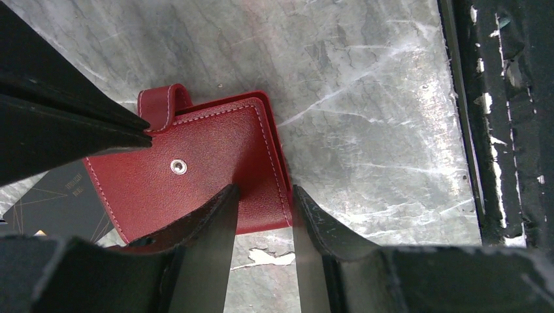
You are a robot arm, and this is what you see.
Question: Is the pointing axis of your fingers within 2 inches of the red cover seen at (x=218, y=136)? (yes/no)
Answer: Yes

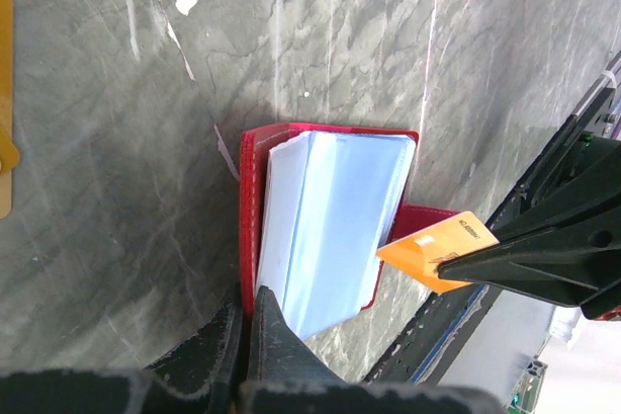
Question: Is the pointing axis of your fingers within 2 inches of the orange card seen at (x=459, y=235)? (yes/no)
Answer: No

